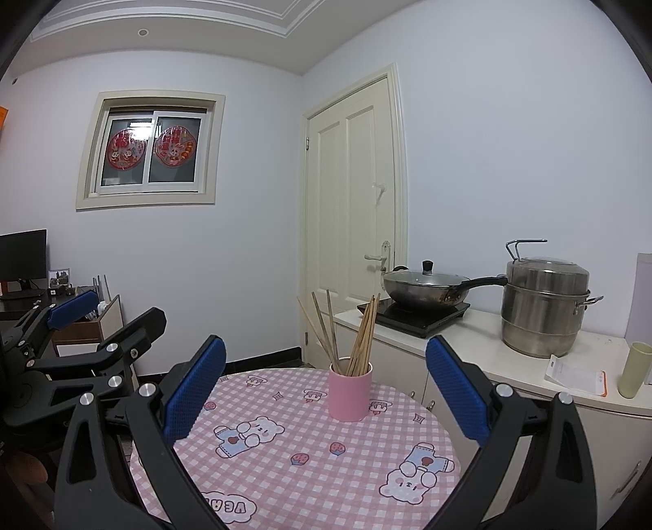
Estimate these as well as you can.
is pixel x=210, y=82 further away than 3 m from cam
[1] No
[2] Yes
1
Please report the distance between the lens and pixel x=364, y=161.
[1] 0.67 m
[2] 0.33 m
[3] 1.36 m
3
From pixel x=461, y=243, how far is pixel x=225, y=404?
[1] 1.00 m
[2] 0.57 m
1
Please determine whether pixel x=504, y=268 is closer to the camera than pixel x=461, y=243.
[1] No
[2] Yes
2
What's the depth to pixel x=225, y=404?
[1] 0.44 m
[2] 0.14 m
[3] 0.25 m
1
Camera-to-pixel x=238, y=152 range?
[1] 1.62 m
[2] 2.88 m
1
